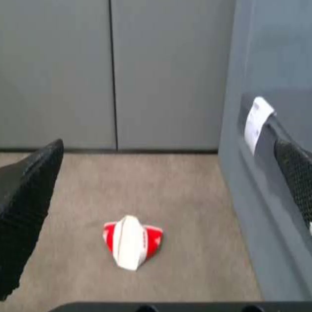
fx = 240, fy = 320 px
true length of the red-and-white packet at pixel (131, 241) (inches) ... 6
